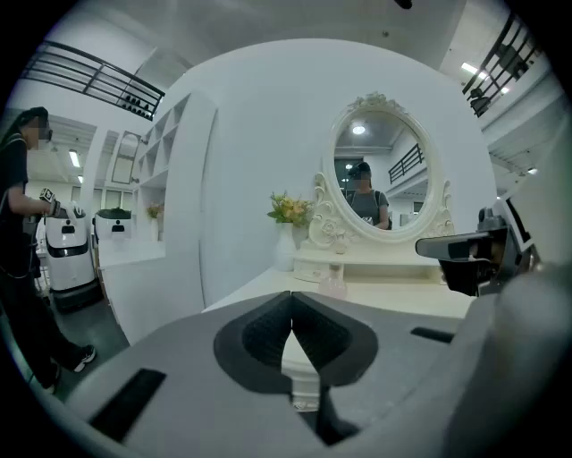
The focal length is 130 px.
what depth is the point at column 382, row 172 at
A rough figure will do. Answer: About 51 centimeters
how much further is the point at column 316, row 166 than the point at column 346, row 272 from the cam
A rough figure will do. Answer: About 11 centimeters
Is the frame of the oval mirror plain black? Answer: No, the frame is cream-coloured and ornately carved.
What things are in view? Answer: Oval mirror, dressing table, vase of flowers, white shelves, people, wheeled white machines, railings, gripper
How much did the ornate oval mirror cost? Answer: I can't tell the mirror's price from the photo.
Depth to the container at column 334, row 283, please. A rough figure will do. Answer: About 30 centimeters
